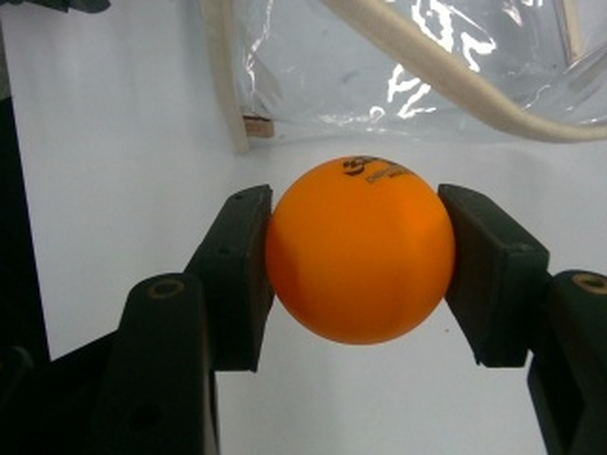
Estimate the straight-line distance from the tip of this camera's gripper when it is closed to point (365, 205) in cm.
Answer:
2.6

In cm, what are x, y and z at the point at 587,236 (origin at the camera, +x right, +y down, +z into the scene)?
(20.0, 0.6, 27.9)

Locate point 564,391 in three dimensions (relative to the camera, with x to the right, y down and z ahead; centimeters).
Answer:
(4.3, 2.7, 6.5)

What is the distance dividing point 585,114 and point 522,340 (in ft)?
0.89

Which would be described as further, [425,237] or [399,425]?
[399,425]

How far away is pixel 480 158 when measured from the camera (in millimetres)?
286

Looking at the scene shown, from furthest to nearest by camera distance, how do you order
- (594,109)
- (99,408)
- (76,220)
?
(76,220) > (594,109) > (99,408)

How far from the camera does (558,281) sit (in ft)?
0.23

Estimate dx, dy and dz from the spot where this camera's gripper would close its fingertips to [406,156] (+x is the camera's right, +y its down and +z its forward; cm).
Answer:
(5.9, -5.7, 17.9)

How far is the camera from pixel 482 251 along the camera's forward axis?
80 mm

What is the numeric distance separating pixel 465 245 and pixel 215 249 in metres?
0.05

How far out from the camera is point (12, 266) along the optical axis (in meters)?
0.42

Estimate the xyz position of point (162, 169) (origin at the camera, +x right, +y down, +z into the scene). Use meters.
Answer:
(-0.103, -0.043, 0.308)

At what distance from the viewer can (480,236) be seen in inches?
3.20

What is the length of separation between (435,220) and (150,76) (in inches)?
11.11

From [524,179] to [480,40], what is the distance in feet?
0.34

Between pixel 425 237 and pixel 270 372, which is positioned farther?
pixel 270 372

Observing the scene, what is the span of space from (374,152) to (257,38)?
0.392 ft

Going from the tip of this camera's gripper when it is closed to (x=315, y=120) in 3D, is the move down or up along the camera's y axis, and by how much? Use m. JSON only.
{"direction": "up", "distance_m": 0.084}

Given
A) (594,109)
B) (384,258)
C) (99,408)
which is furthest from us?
(594,109)

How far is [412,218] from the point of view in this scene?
8.6 cm

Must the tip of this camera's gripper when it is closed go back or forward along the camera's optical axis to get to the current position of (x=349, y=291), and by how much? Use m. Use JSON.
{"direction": "back", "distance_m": 0.027}

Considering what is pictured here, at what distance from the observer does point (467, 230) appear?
0.09 m

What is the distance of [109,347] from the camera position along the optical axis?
73 millimetres

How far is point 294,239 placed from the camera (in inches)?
3.54

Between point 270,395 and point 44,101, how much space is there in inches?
10.81

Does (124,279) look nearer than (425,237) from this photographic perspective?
No
